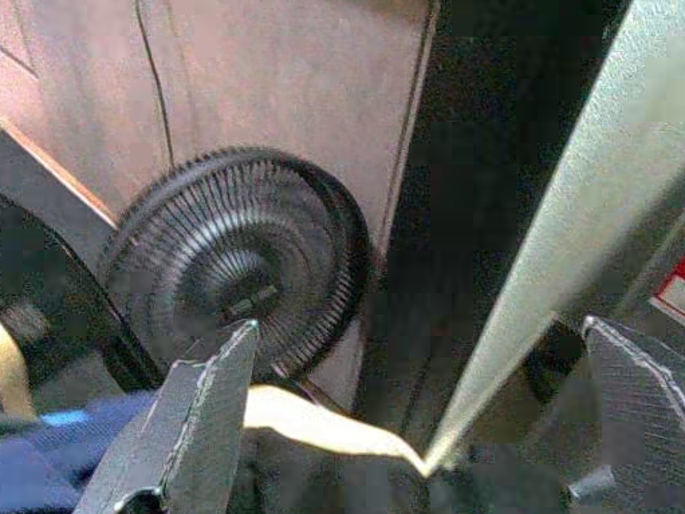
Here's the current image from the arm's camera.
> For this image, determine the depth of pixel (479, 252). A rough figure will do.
50 centimeters
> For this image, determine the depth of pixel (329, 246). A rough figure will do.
63 centimeters
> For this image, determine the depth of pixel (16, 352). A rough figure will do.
28 centimeters
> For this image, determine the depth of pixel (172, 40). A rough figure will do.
74 centimeters
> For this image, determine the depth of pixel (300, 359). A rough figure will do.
67 centimeters
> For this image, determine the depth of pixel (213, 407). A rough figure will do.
9 centimeters
